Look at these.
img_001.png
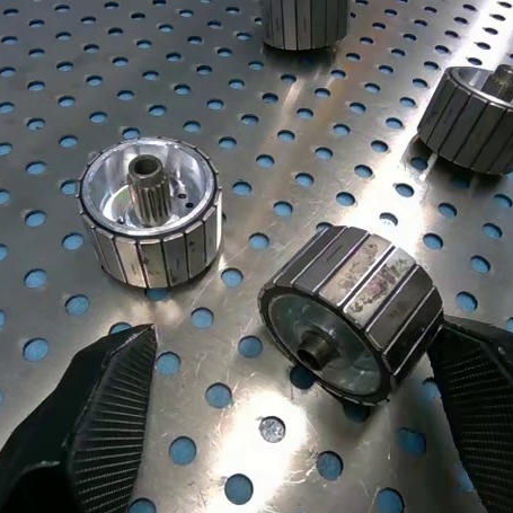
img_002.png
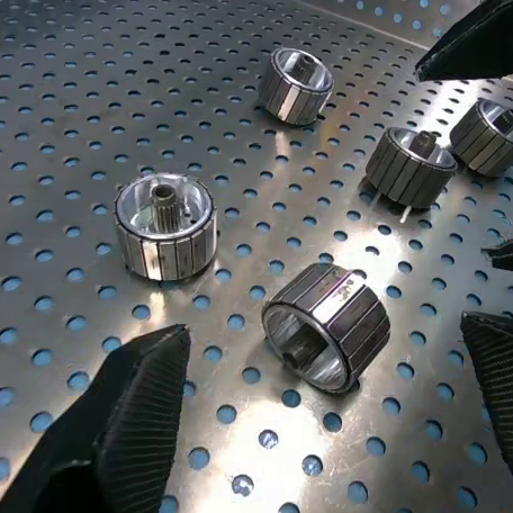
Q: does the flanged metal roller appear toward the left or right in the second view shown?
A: left
